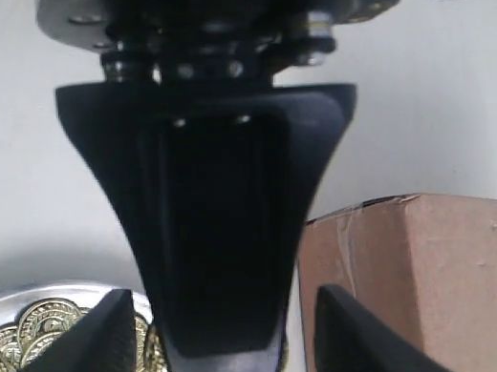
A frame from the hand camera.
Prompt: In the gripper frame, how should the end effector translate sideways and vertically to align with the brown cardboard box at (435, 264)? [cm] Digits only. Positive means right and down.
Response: 11.1, 4.8

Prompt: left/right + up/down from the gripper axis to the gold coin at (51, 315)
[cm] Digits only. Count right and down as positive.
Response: -9.0, 7.6

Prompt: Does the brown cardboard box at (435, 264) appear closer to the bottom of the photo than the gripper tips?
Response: no

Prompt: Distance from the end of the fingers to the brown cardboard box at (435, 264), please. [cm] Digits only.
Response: 16.6

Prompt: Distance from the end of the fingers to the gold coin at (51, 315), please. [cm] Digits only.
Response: 16.4

